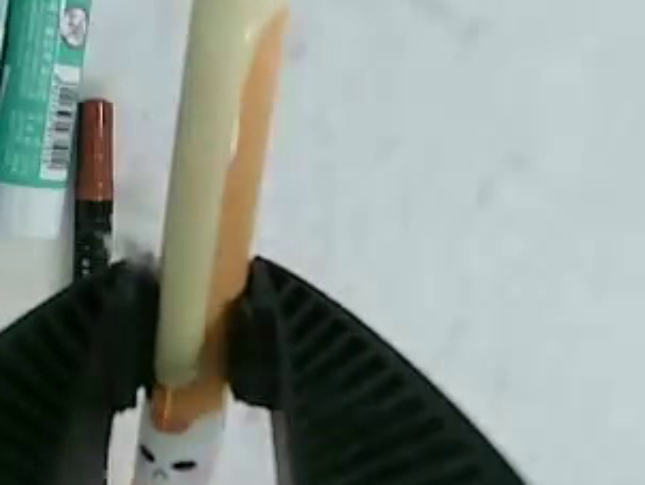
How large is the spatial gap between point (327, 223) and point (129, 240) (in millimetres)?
56

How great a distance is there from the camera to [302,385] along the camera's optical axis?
111mm

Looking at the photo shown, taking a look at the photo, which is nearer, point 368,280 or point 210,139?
point 210,139

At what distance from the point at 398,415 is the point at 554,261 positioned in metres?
0.195

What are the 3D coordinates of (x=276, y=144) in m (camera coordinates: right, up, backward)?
(-0.013, 0.027, -0.265)

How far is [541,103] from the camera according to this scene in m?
0.281

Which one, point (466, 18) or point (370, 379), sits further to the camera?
point (466, 18)

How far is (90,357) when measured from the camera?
11.3 centimetres

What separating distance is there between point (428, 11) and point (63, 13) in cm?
10.3

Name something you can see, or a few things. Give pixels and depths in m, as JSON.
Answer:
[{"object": "clamped slim orange plastic pen", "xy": [218, 114], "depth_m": 0.119}]

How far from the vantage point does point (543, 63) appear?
279 mm

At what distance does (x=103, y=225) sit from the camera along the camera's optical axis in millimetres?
250

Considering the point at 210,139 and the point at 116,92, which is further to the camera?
the point at 116,92

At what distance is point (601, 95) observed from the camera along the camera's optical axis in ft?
0.937

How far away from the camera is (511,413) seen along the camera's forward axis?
0.293 m

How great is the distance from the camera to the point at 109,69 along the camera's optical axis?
9.82 inches

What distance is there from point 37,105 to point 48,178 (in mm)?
18

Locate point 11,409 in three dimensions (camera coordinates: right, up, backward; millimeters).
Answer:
(-33, -18, -103)
